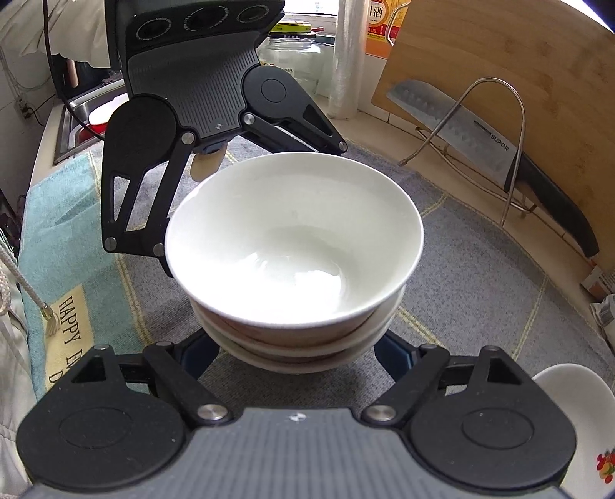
closer to camera: the surface at x=397, y=202 or the surface at x=95, y=192? the surface at x=397, y=202
closer to camera: the surface at x=507, y=155 or the surface at x=283, y=173? the surface at x=283, y=173
closer to camera: the surface at x=223, y=339 or the surface at x=384, y=83? the surface at x=223, y=339
Camera distance of the surface at x=283, y=168, in centimetres? roughly 14 centimetres
Quick check: how far is the surface at x=384, y=83 from the surface at x=223, y=339, in centimetres? roughly 35 centimetres
What's the length of the vector from the surface at x=507, y=155 to the surface at x=283, y=173, in centimetres? roughly 24 centimetres
